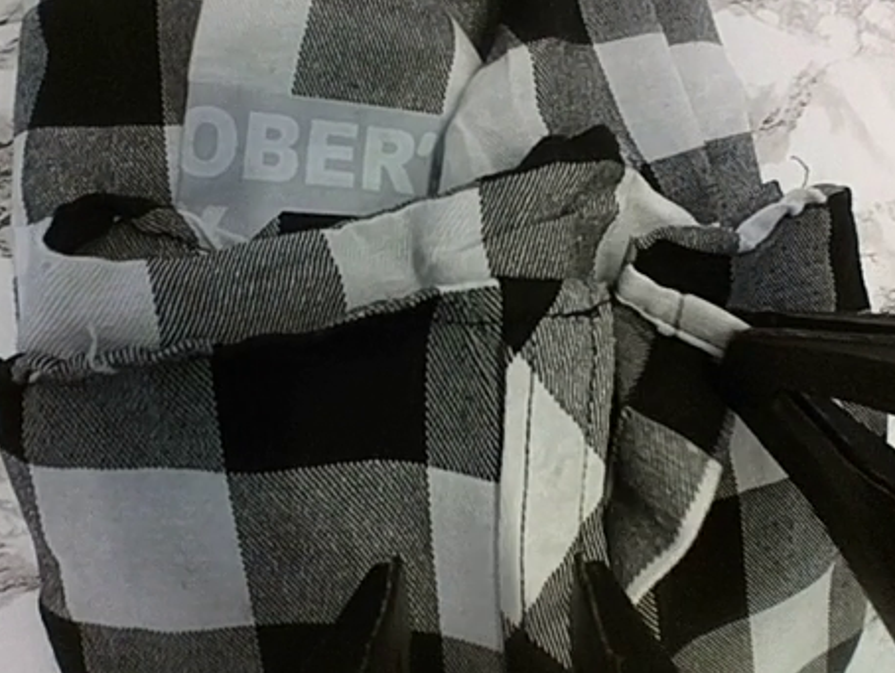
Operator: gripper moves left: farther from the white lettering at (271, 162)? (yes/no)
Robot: No.
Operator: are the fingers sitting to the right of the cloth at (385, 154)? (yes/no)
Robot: Yes.
